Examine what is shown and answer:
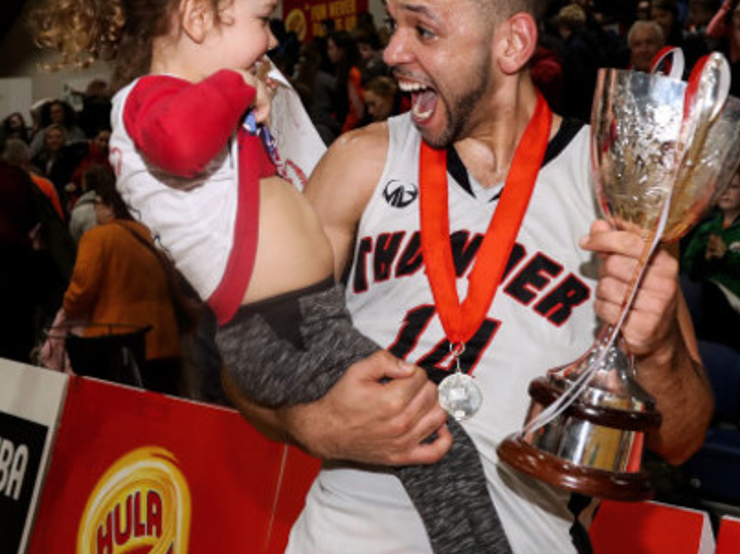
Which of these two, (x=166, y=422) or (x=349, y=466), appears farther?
(x=166, y=422)

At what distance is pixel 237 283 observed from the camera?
1448 mm

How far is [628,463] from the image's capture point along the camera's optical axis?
52.8 inches

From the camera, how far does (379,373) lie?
4.66 ft

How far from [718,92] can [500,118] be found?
494 mm

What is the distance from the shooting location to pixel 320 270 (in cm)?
151

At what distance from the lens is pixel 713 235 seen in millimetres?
5260

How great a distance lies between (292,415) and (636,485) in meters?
0.48

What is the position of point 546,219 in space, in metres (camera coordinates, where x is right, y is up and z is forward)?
(0.26, 0.09, 1.60)

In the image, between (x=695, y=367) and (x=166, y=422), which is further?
(x=166, y=422)

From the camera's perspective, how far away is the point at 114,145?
61.4 inches

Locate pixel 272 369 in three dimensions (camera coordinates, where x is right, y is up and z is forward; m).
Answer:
(-0.13, -0.13, 1.47)

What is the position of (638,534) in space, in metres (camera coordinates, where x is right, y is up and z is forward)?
(0.56, -0.54, 2.22)

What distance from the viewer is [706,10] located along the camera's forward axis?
802 centimetres

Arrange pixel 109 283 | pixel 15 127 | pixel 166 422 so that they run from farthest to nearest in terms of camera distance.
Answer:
pixel 15 127 > pixel 109 283 > pixel 166 422

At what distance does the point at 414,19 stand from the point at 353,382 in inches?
22.8

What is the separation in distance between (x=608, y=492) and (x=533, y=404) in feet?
0.58

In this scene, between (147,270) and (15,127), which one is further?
(15,127)

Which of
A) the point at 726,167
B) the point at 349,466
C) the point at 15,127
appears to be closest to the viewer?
the point at 726,167

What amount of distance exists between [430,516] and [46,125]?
12.8 m

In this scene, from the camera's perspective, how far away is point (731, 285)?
5.37 m

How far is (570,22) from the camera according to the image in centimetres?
791

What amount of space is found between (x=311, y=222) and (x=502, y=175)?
333 millimetres
